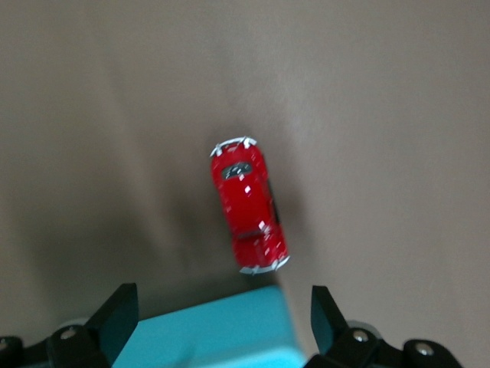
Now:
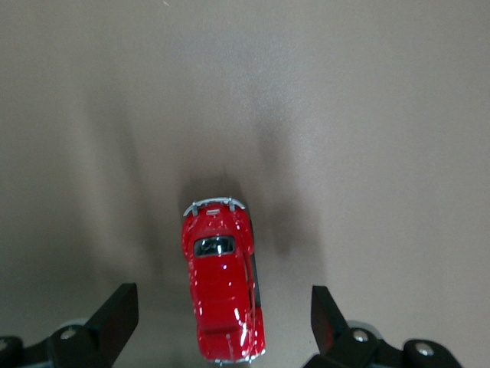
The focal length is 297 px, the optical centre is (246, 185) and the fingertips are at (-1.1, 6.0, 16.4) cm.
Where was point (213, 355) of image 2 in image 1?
[246, 261]
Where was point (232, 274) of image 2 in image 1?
[252, 189]
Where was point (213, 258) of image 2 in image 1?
[236, 179]
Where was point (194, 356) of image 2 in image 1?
[229, 273]
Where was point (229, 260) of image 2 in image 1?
[248, 178]
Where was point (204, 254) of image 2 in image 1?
[229, 177]
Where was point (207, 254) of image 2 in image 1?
[231, 176]
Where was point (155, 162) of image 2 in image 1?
[183, 120]
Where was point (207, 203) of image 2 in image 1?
[227, 144]
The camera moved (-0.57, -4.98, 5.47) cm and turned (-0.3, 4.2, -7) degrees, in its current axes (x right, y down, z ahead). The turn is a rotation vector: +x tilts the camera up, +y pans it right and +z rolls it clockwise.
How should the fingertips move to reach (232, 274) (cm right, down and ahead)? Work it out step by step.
Match in image 1: (252, 189)
Lens distortion: small
Without the rotation = (252, 189) rotated by (0.3, -4.2, 7) degrees = (230, 187)
Disparity in y = 187 - 274 = -87 px
Pixels from centre = 187 - 185 = 2 px
Depth = (focal length · move down - pixels from centre · move ahead) / disparity = (297 · (-4.98) - 2 · 5.47) / (-87) = (-1479.06 - 10.94) / (-87) = -1490 / (-87) = 17.1 cm
Right of the camera = (x - centre x) · depth / focal length = (232 - 246) · 17.1 / 297 = -0.8 cm
Down from the camera = (y - centre y) · depth / focal length = (274 - 185) · 17.1 / 297 = 5.1 cm
From the fingertips = (right, down, depth) - fingertips = (-0.8, 5.1, 17.1) - (-1.1, 6.0, 16.4) = (0.3, -0.9, 0.7) cm
Would closing now pinch that exact spot? maybe
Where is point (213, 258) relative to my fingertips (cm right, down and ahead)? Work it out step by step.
Match in image 1: (236, 179)
Lens distortion: small
Without the rotation = (236, 179) rotated by (0.3, -4.2, 7) degrees = (215, 175)
Disparity in y = 175 - 258 = -83 px
Pixels from centre = 175 - 185 = -10 px
Depth = (focal length · move down - pixels from centre · move ahead) / disparity = (297 · (-4.98) - (-10) · 5.47) / (-83) = (-1479.06 - (-54.7)) / (-83) = -1424.36 / (-83) = 17.2 cm
Right of the camera = (x - centre x) · depth / focal length = (213 - 246) · 17.2 / 297 = -1.9 cm
Down from the camera = (y - centre y) · depth / focal length = (258 - 185) · 17.2 / 297 = 4.2 cm
From the fingertips = (right, down, depth) - fingertips = (-1.9, 4.2, 17.2) - (-1.1, 6.0, 16.4) = (-0.8, -1.8, 0.8) cm
Would closing now pinch that exact spot? maybe
